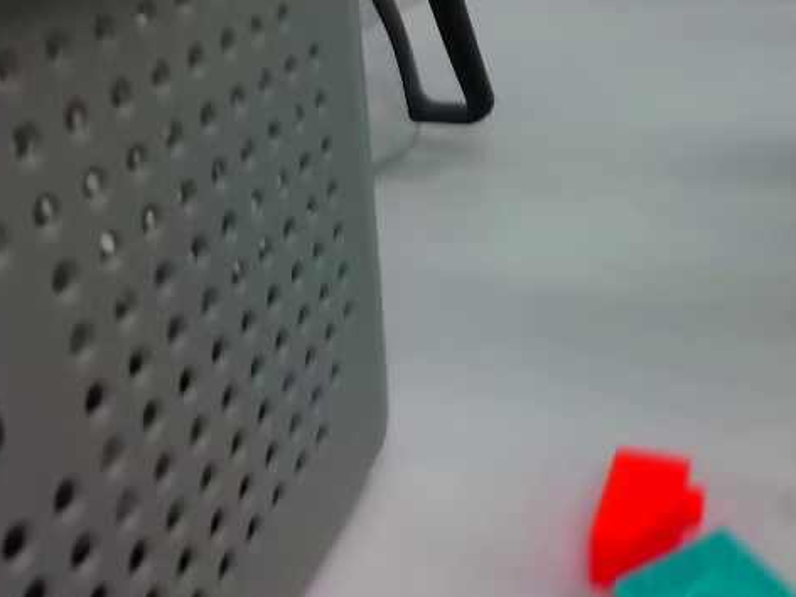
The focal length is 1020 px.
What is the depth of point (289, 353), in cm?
21.3
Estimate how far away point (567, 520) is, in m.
0.261
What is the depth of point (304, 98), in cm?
21.1
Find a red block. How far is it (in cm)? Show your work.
Position in the image: (650, 506)
Edge pixels: (599, 508), (681, 535)
Size in the image = √((681 - 599)² + (535 - 508)²) = 86 px
Real size ≈ 2.0 cm
Depth = focal length × real size / size in the image = 1020 × 2.0 / 86 = 23.7 cm
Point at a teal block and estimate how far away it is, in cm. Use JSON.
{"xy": [714, 587], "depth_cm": 22.4}
